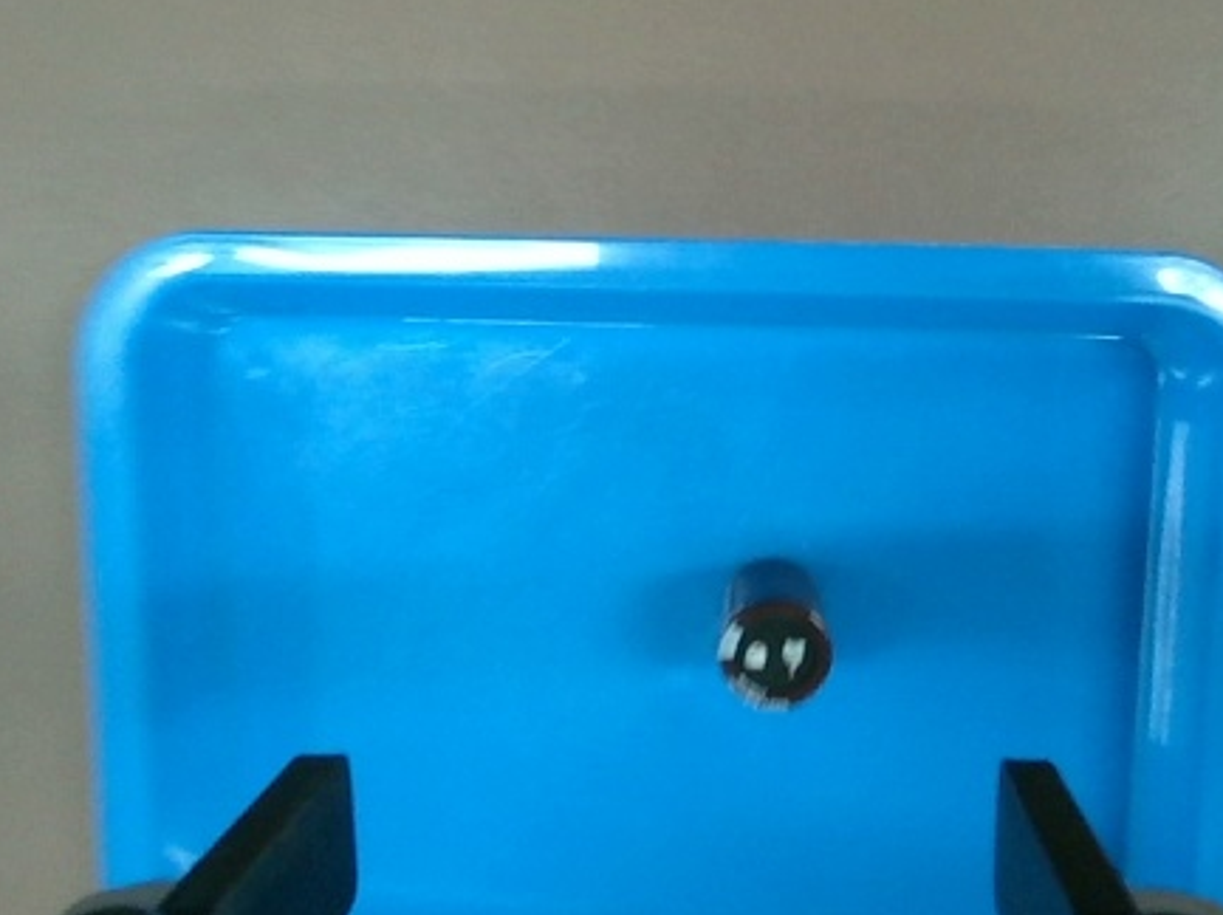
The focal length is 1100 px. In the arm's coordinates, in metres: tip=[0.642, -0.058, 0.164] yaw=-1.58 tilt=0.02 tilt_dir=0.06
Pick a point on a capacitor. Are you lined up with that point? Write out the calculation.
Capacitor: at (775, 639)
Going straight down, the gripper lands at: (711, 570)
Gap right in the image: about 0.018 m
Gap up in the image: about -0.008 m
Image right, in the arm's axes = (cos(yaw), sin(yaw)) = (cos(-1.58), sin(-1.58)) = (-0.009, -1.000)
Image up, in the arm's axes = (-sin(yaw), cos(yaw)) = (1.000, -0.009)
Move = gap right * image right + gap up * image up = 0.018 * (-0.009, -1.000) + (-0.008) * (1.000, -0.009) = (-0.008, -0.018) m
Goal = tip + move = (0.642, -0.058) + (-0.008, -0.018) = (0.634, -0.076) m
Distance to move = sqrt((-0.008)^2 + (-0.018)^2) = 0.01970 m
Lined up (within 0.02 m)? 0.01970 < 0.02, so yes
